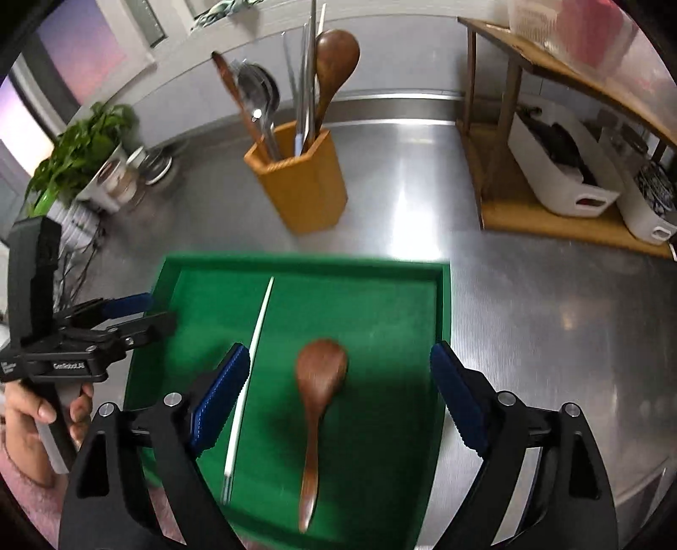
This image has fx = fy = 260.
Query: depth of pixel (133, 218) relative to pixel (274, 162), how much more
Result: about 7.1 in
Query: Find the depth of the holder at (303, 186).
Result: about 9.2 in
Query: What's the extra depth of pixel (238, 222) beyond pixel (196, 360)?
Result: about 3.5 in
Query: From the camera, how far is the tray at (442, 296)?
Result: about 7.5 in
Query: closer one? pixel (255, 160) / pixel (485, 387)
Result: pixel (485, 387)
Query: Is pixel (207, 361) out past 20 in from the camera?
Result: nope
